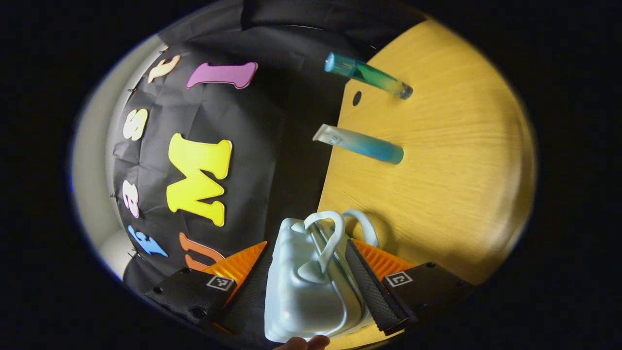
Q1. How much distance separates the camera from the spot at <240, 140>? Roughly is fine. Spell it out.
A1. Forty-two centimetres

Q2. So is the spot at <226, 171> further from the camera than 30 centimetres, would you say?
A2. Yes

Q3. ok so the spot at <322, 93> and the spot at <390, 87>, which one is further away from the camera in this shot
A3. The spot at <322, 93>

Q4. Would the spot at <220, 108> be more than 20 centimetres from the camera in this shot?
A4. Yes

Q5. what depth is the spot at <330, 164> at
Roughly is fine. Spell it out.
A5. Forty-five centimetres

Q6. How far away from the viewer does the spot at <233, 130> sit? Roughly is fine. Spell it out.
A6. Forty-two centimetres

